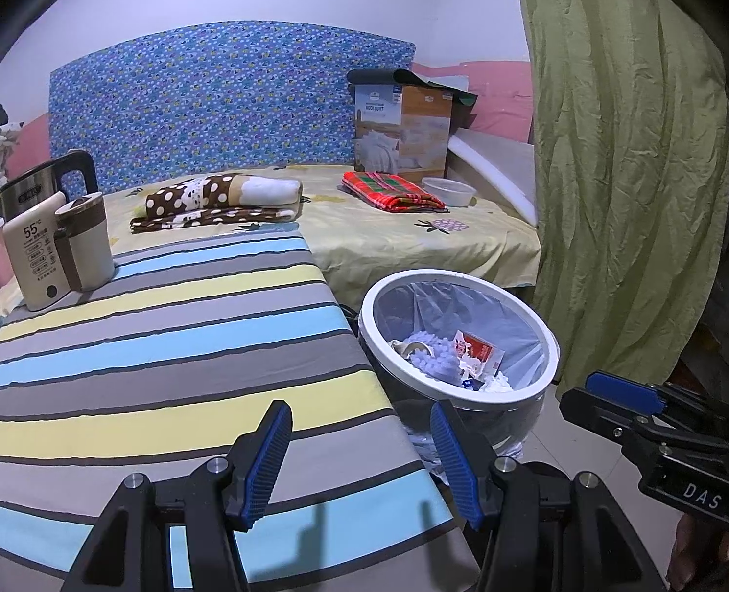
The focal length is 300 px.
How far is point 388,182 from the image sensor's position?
1109 mm

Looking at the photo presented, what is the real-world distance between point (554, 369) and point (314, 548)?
0.287 m

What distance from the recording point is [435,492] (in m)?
0.170

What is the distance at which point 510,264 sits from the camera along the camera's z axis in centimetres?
88.1

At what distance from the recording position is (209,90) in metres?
1.031

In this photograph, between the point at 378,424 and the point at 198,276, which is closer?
the point at 378,424

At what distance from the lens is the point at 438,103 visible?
1.126 m

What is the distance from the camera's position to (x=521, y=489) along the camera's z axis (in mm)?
59

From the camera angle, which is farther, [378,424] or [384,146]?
[384,146]

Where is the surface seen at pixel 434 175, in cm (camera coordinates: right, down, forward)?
(33.8, -59.2, 136.4)

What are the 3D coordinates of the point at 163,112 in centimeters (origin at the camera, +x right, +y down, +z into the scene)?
(-92.3, -89.4, 97.7)

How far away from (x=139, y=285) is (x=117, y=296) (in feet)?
0.124

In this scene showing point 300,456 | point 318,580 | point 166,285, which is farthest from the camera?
point 166,285

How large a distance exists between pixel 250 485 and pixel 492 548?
0.206 feet

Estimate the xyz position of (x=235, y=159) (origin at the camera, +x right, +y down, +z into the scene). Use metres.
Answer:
(-0.631, -0.692, 1.286)

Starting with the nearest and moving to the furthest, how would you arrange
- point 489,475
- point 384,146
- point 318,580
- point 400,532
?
point 489,475, point 318,580, point 400,532, point 384,146

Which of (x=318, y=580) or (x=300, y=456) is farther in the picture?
(x=300, y=456)

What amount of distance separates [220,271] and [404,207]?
2.260 ft

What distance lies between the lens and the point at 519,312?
0.384 m

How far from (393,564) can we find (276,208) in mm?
816

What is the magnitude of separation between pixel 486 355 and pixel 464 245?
0.508 metres

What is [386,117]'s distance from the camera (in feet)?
3.833

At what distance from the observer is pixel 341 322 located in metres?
0.319
